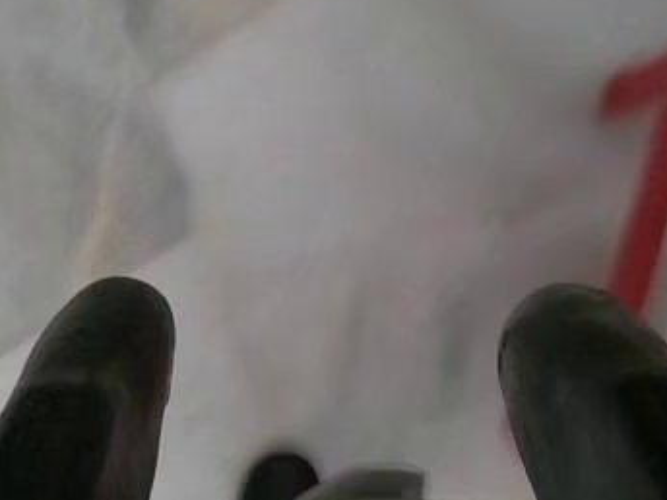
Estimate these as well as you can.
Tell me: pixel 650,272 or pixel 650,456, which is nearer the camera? pixel 650,456
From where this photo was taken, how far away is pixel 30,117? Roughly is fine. 65 cm
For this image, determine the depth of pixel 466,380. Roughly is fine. 64 cm
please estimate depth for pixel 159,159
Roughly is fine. 65 cm
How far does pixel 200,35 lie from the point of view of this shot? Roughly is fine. 67 cm
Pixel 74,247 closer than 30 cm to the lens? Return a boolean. false
